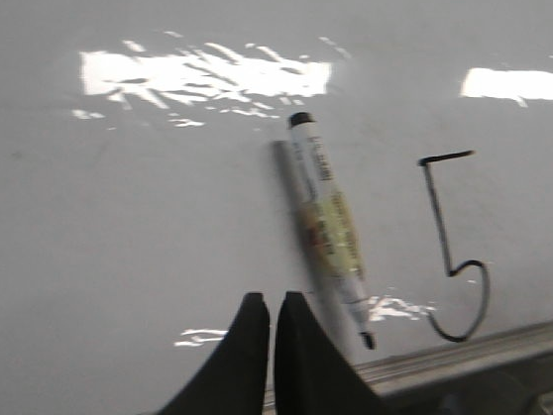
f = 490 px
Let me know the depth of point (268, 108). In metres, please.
0.285
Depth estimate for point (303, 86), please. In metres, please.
0.298
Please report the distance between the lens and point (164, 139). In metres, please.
0.257
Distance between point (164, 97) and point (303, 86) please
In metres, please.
0.087
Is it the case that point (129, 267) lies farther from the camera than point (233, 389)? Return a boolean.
True
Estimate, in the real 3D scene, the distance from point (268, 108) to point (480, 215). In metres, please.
0.165
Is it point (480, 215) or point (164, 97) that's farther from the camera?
point (480, 215)
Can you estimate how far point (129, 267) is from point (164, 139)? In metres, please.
0.069
